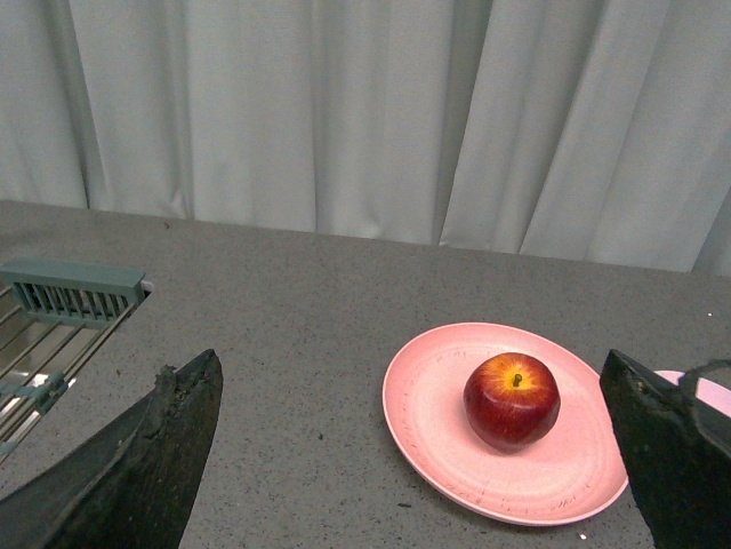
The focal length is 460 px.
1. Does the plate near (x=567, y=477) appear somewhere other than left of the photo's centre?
yes
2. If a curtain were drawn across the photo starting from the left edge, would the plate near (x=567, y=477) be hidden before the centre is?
no
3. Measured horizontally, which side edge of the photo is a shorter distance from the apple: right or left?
right
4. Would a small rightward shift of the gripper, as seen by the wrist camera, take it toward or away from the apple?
toward
